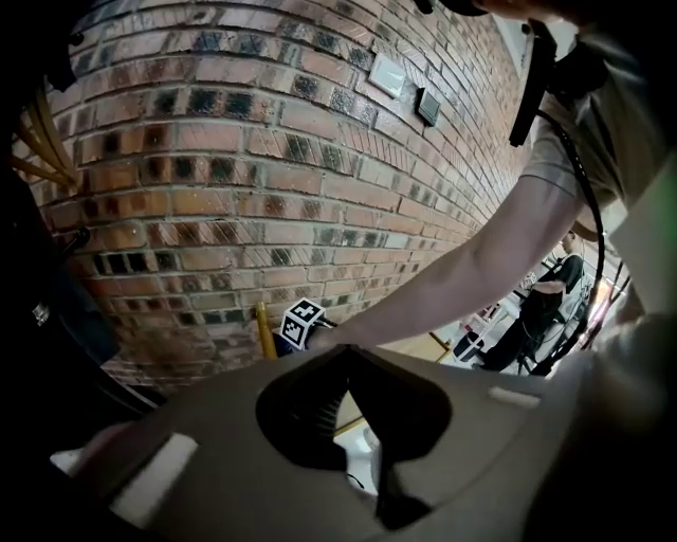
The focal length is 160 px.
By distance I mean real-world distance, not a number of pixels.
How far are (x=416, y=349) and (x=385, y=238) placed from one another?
0.448 metres

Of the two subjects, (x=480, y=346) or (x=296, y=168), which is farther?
(x=480, y=346)

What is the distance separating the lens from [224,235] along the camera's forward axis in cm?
27.9

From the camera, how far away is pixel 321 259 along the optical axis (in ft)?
1.410

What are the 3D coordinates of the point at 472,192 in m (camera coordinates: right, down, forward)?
(0.655, -0.387, 0.614)

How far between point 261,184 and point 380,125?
295 mm

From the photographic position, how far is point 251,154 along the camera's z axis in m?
0.224

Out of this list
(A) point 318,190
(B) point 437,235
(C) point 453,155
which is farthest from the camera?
(B) point 437,235

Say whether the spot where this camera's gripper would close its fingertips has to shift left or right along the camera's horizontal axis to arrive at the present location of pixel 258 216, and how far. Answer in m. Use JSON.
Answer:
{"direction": "left", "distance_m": 0.173}

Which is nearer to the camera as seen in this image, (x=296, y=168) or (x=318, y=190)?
(x=296, y=168)

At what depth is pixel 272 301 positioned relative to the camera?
42.6cm

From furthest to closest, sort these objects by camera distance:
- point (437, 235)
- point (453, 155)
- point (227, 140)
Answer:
point (437, 235), point (453, 155), point (227, 140)

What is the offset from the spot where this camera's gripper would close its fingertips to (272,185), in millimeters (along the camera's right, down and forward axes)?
(-139, -216, 164)

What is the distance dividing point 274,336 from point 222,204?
360 mm

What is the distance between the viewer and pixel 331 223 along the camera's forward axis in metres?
0.383

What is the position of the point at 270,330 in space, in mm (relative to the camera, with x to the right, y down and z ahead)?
(-164, 142, 342)

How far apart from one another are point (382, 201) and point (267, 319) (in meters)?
0.433

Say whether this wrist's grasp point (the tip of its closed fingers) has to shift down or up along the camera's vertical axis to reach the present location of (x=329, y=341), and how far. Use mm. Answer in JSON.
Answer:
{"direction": "down", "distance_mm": 91}

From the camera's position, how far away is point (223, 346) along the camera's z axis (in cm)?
42.7

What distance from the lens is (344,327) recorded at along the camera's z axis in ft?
0.962

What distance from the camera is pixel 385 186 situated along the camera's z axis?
1.285 ft

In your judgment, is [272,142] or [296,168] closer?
[272,142]

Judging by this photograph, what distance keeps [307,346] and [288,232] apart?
257mm

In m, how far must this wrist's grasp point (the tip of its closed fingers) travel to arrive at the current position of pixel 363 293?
0.514

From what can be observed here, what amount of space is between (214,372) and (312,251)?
2.029 feet

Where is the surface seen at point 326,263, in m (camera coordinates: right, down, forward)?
(-0.039, -0.019, 0.444)

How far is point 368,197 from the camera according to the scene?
388 mm
